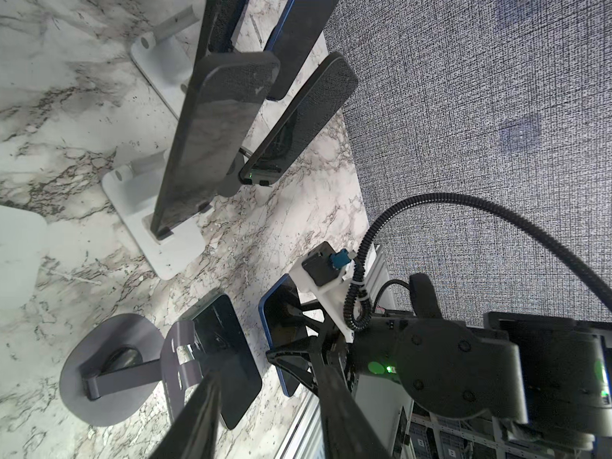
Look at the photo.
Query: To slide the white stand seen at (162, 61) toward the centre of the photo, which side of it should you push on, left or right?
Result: left
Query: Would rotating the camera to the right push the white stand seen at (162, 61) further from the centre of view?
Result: yes
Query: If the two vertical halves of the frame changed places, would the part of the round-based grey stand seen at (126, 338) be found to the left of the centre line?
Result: no
